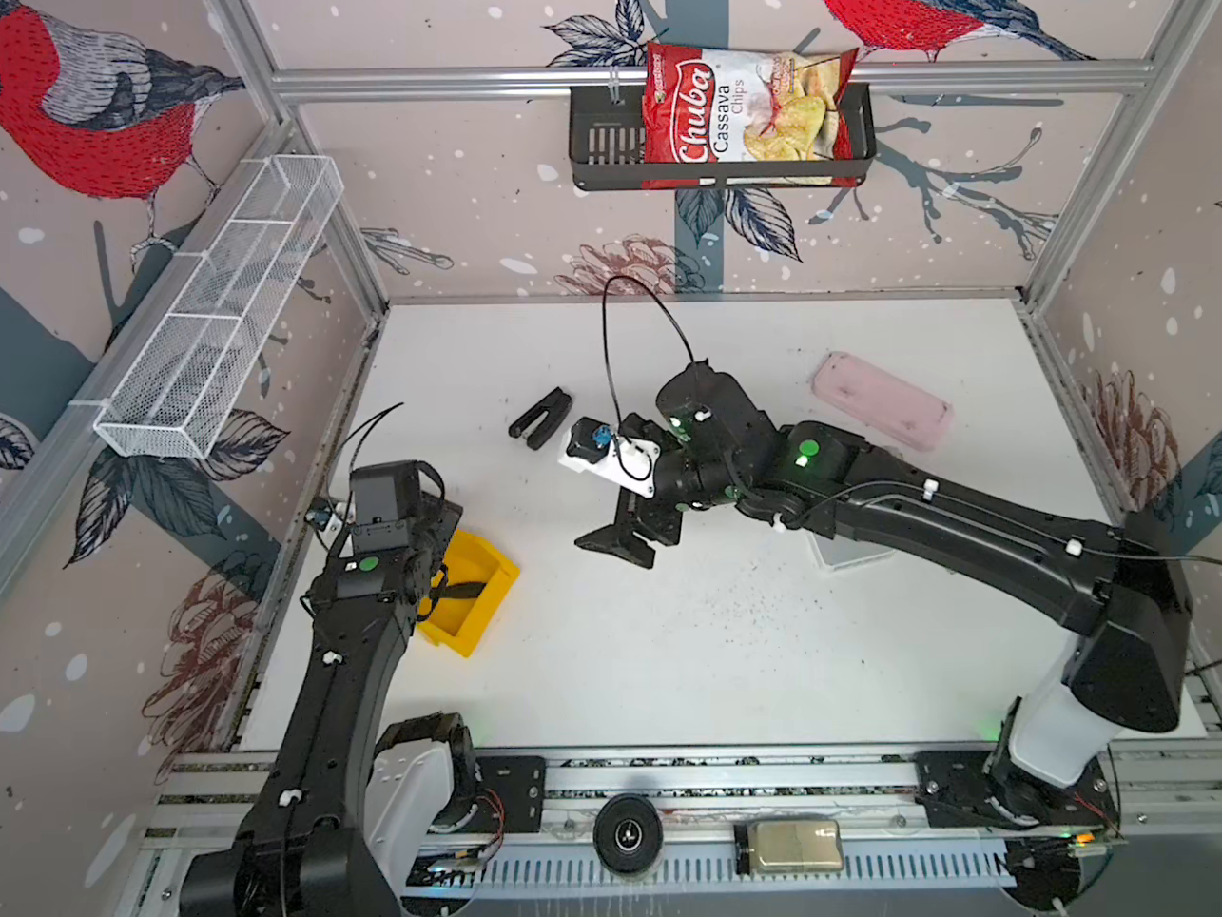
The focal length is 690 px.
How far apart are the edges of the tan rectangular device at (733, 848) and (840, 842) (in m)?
0.107
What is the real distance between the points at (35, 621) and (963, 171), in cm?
126.6
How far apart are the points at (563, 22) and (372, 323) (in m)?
0.655
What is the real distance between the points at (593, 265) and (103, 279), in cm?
69.1
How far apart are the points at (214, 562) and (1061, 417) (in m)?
1.206
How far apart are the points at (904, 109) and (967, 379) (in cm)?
43.8
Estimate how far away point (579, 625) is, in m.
0.862
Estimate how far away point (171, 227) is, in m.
0.796
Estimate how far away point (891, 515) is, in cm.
50.0
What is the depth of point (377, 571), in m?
0.581
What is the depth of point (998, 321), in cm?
122.5
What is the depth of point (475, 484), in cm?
99.7
